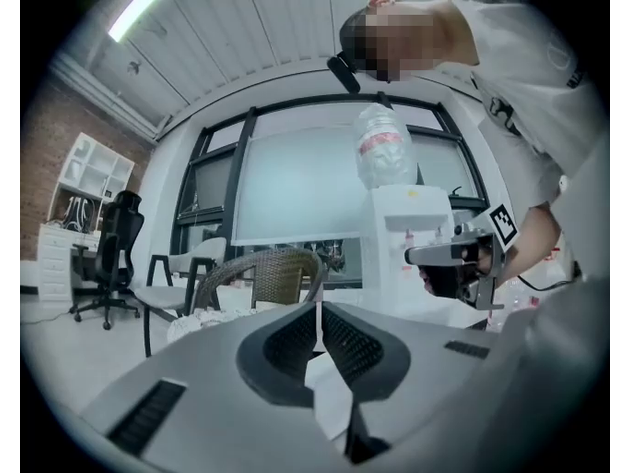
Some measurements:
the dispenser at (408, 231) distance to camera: 36.6 centimeters.
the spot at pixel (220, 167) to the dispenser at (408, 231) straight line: 193.5 centimeters.
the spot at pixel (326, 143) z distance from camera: 122.8 centimeters.
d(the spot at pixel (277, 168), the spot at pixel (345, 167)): 63.6 centimeters.
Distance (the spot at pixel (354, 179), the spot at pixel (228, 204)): 115.3 centimeters.
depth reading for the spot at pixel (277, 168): 123.9 centimeters.
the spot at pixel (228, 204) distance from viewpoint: 113.8 centimeters.
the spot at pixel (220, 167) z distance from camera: 137.8 centimeters.
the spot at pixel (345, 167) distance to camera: 116.1 centimeters.
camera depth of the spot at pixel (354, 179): 113.3 centimeters.
